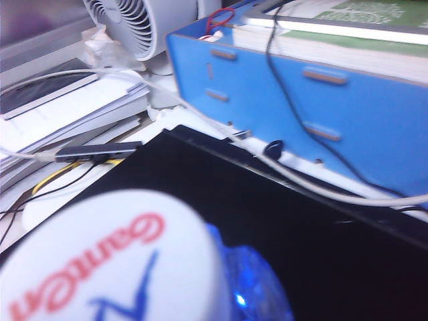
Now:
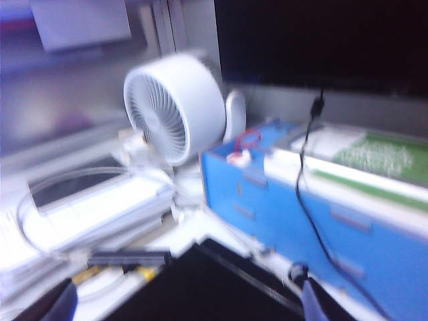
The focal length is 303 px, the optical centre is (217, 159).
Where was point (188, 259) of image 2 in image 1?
[156, 142]
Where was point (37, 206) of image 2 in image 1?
[2, 113]
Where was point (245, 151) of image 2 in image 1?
[217, 32]
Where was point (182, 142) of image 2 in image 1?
[149, 32]
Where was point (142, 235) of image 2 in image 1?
[117, 135]
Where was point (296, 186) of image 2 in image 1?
[267, 50]
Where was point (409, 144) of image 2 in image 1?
[402, 1]
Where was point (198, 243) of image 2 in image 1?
[169, 129]
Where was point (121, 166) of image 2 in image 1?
[87, 68]
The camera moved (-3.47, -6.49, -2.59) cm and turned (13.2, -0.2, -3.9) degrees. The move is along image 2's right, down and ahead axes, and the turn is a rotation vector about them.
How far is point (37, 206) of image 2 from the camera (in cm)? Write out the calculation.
Same point in image 1: (2, 113)
Lens distortion: small
Corrected for the turn = (2, 113) rotated by (-13.2, 0.2, 3.9) degrees = (8, 169)
Disparity in y = 169 - 206 = -37 px
Pixels from centre = 169 - 159 = 10 px
Depth = (focal length * move down - pixels from centre * move ahead) / disparity = (303 * (-6.49) - 10 * (-2.59)) / (-37) = (-1966.47 - (-25.9)) / (-37) = -1940.57 / (-37) = 52.4 cm
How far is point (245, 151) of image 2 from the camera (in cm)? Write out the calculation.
Same point in image 1: (217, 32)
Lens distortion: small
Corrected for the turn = (217, 32) rotated by (-13.2, 0.2, 3.9) degrees = (224, 108)
Disparity in y = 108 - 151 = -43 px
Pixels from centre = 108 - 159 = -51 px
Depth = (focal length * move down - pixels from centre * move ahead) / disparity = (303 * (-6.49) - (-51) * (-2.59)) / (-43) = (-1966.47 - 132.09) / (-43) = -2098.56 / (-43) = 48.8 cm
